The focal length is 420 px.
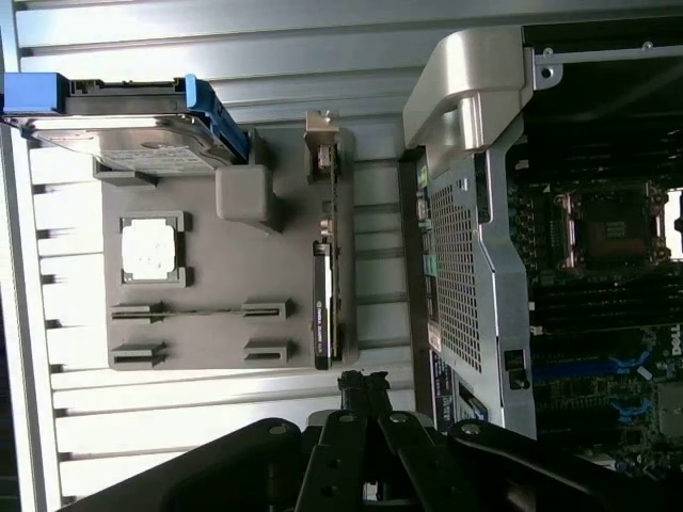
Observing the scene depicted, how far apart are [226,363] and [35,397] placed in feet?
0.58

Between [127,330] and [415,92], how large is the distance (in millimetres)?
304

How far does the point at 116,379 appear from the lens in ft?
1.23

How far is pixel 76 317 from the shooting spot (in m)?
0.37

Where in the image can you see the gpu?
(324, 294)

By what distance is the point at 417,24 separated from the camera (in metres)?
0.37

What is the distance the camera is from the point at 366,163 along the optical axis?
0.37 metres

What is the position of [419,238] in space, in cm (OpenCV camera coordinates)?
(6.7, -1.9, 35.4)

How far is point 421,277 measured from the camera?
0.36 metres

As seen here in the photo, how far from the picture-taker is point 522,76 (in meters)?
0.20

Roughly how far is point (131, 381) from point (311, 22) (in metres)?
0.36

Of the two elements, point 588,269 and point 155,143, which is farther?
point 588,269

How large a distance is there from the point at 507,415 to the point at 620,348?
8.61 inches

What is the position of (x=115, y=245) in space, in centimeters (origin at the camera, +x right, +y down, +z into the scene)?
(-19.4, -1.3, 36.0)

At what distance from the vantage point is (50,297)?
0.37 m

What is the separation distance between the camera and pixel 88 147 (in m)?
0.26

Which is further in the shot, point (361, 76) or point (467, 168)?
point (361, 76)

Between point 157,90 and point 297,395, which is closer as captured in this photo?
point 157,90
